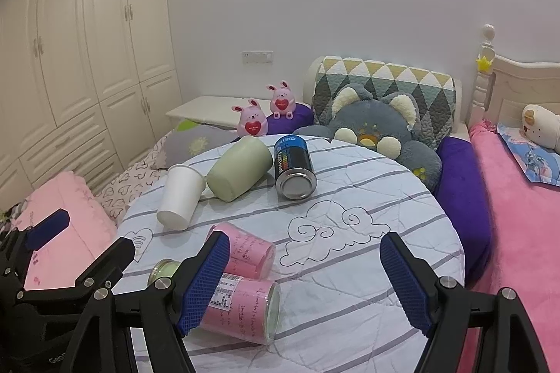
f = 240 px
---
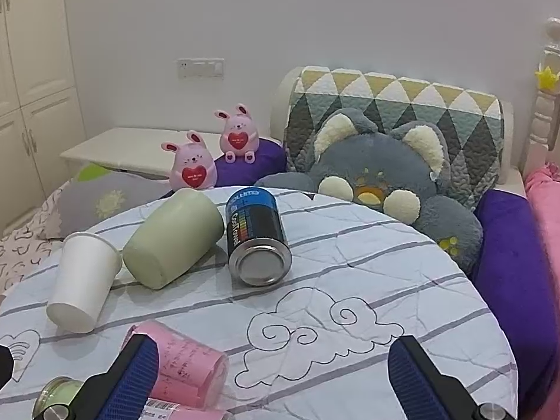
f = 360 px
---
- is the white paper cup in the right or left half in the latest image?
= left
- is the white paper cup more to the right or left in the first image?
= left
